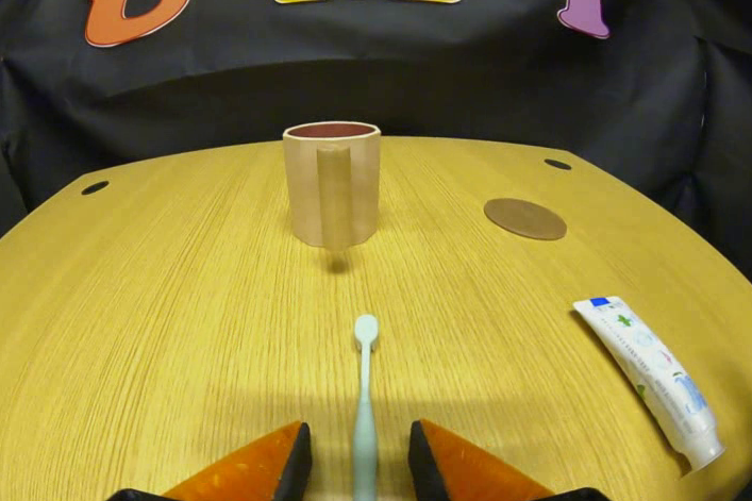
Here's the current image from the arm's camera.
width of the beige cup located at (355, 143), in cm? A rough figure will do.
Around 7 centimetres across.
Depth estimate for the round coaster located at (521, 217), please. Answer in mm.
Roughly 323 millimetres.
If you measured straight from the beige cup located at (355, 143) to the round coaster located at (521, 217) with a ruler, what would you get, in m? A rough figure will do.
roughly 0.21 metres
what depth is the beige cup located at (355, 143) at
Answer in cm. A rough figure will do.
The depth is 21 centimetres.
